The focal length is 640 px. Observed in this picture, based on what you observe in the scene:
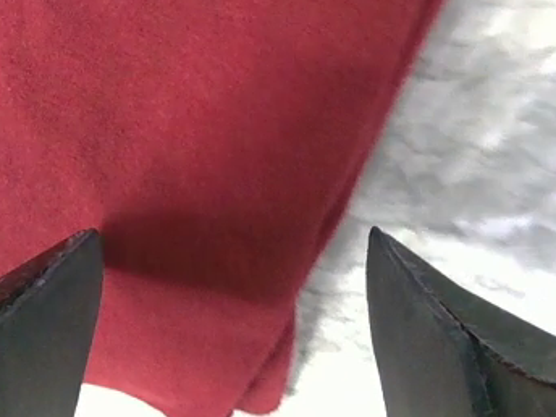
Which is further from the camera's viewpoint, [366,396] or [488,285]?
[366,396]

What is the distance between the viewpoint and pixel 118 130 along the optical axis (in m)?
0.154

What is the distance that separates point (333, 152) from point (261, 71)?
0.082 ft

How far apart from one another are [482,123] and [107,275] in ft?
0.345

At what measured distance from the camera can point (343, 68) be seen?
0.444ft

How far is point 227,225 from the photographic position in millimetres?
159

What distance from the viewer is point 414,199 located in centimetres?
15.9

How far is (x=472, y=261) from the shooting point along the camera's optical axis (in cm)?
16.3

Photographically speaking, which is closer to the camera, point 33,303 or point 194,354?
point 33,303

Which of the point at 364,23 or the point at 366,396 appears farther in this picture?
the point at 366,396

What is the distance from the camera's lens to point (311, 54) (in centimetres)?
13.5

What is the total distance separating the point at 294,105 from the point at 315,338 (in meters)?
0.080

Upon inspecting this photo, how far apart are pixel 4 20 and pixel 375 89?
9.2cm

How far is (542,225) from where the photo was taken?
0.152 meters

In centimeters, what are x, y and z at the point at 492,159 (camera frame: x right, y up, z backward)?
(4.9, 1.2, -14.8)

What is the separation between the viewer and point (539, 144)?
5.61 inches

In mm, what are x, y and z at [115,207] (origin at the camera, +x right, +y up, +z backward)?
(-42, 0, -164)

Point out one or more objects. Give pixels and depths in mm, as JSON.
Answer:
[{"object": "folded t-shirt", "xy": [126, 26], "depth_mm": 141}]
